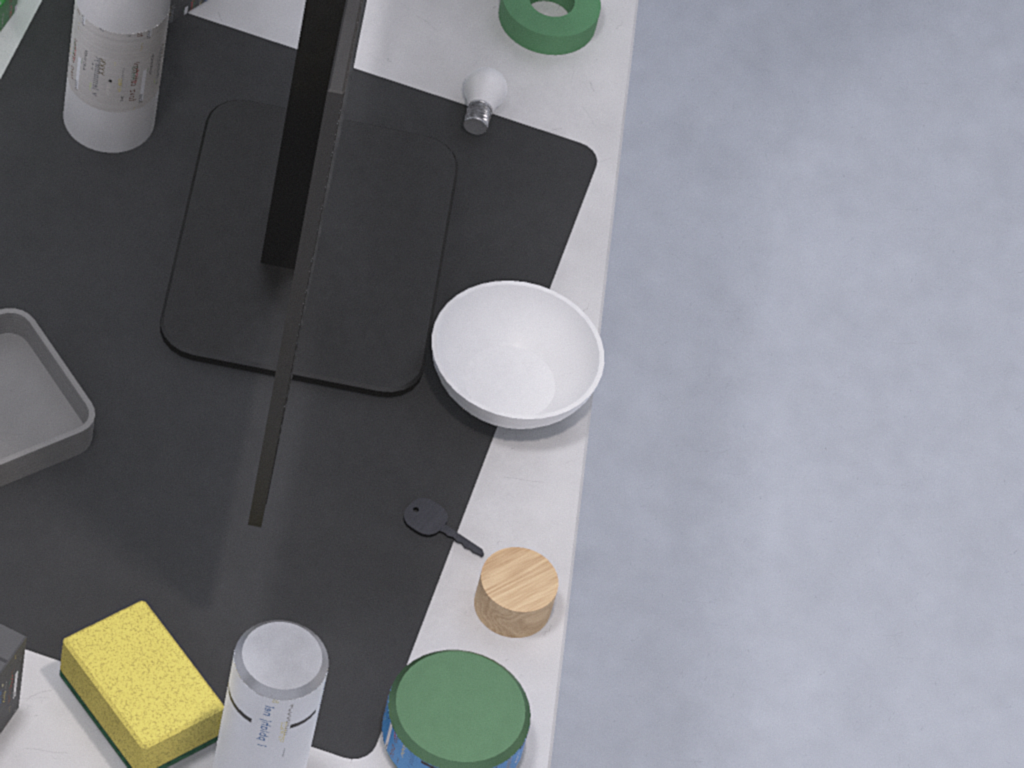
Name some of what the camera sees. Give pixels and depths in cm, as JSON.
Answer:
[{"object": "key", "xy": [434, 523], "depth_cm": 239.7}, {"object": "bowl", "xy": [516, 354], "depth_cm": 248.8}]

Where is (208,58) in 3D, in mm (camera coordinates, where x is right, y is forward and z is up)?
(-204, 2606, 219)

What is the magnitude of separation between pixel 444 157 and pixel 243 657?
20.61 inches

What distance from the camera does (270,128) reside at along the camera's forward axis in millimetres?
2563

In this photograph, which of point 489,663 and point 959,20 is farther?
point 959,20

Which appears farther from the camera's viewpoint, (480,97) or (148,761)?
(480,97)

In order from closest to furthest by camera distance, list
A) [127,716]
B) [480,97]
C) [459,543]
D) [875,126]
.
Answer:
[127,716] < [459,543] < [480,97] < [875,126]

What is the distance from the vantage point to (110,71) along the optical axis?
2.480 metres

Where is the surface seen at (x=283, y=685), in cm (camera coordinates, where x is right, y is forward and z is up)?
(-12.7, 215.1, -16.7)

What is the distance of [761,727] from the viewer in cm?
315.7

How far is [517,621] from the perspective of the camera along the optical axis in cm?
234.5

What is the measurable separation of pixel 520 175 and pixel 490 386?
0.606 feet

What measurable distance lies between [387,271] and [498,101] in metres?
0.168

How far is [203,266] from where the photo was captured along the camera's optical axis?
8.147ft

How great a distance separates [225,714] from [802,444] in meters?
1.224

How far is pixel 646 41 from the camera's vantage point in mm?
3605

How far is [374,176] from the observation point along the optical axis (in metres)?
2.553

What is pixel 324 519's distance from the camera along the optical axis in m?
2.389
